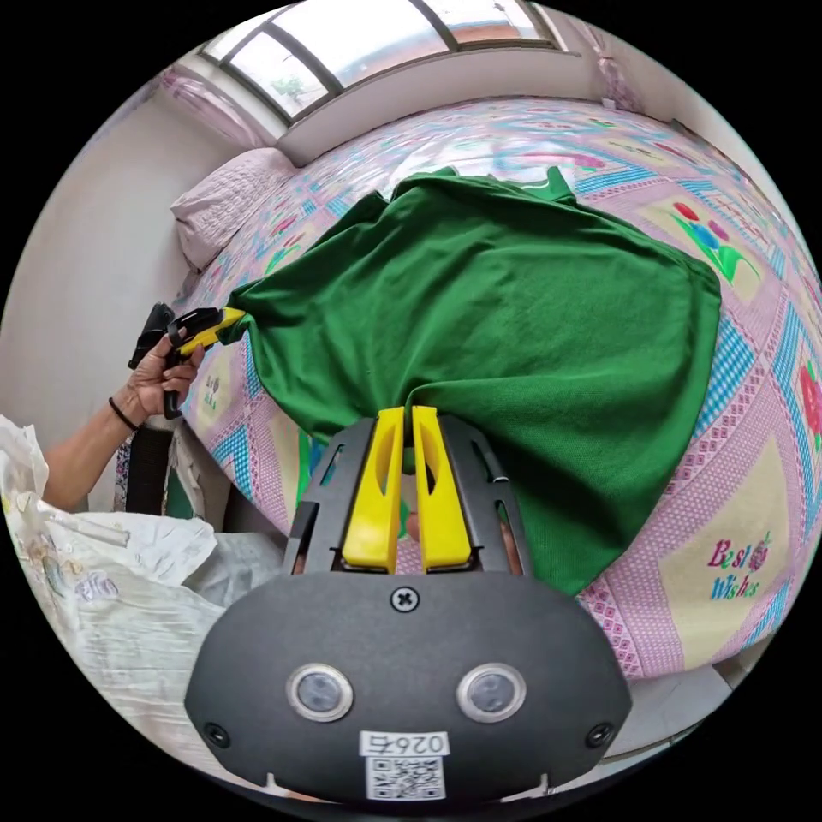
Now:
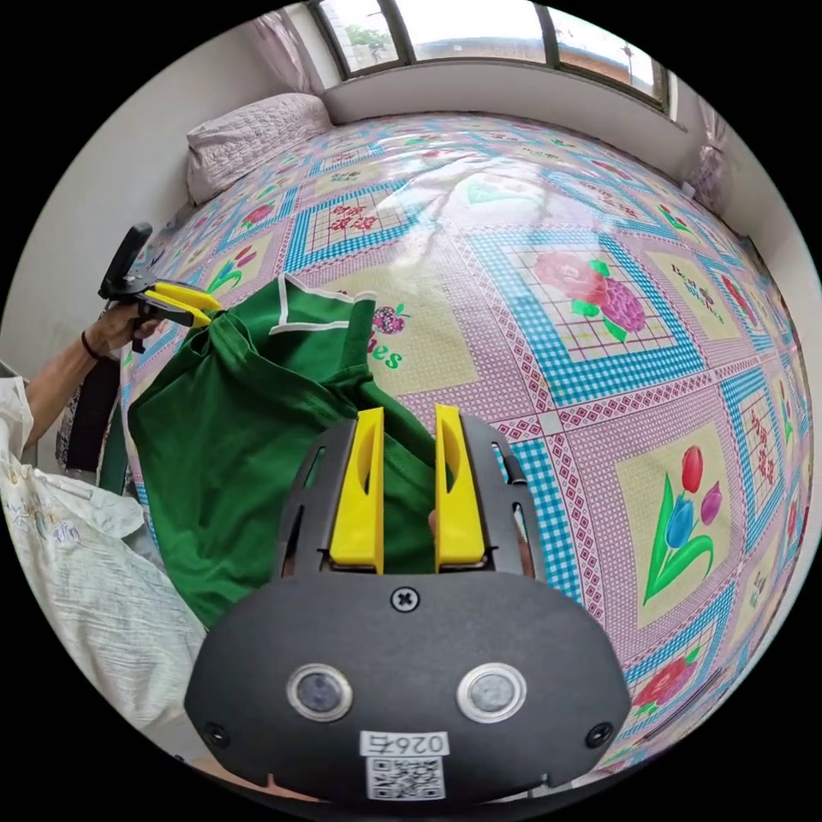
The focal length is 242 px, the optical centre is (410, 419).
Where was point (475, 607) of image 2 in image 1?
on the gripper
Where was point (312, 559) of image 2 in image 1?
on the gripper
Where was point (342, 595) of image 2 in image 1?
on the gripper
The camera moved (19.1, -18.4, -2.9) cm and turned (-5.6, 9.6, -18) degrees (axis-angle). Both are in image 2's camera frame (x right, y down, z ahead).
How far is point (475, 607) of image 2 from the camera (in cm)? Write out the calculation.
In image 1: it moves with the camera, so can't triangulate
Depth ≈ 4.4 cm
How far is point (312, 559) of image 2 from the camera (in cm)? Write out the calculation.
In image 1: it moves with the camera, so can't triangulate
Depth ≈ 6.0 cm
